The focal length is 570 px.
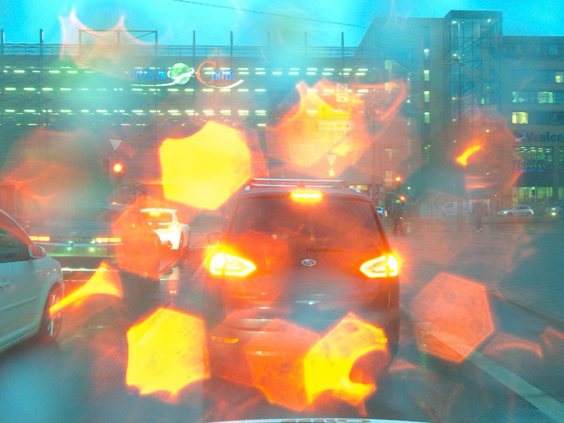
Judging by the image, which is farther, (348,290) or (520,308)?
(520,308)

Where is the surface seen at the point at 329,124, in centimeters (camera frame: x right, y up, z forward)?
(228, 395, 2708)

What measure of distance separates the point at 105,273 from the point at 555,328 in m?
7.08

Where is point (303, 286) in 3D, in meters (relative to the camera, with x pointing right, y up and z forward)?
(0.17, -0.58, 4.64)

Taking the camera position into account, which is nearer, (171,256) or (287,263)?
(287,263)

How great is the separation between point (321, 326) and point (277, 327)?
36 cm

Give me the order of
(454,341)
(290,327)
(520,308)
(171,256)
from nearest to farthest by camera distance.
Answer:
(290,327) < (454,341) < (520,308) < (171,256)

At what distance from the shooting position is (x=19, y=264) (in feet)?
18.3

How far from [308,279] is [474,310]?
493cm

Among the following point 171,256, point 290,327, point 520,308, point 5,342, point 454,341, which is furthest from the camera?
point 171,256

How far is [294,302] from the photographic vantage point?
183 inches

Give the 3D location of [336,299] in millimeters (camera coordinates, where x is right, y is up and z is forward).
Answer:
(452, -692, 4670)

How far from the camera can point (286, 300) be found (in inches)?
183

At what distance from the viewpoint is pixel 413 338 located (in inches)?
185

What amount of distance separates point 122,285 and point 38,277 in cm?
403

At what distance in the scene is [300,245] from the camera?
4.70m

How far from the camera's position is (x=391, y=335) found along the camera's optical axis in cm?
473

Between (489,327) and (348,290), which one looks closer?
(348,290)

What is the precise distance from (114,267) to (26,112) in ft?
261

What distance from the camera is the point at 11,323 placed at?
5.29 metres

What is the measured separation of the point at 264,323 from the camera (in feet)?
15.2

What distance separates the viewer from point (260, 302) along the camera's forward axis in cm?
466

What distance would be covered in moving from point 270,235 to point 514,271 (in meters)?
9.33
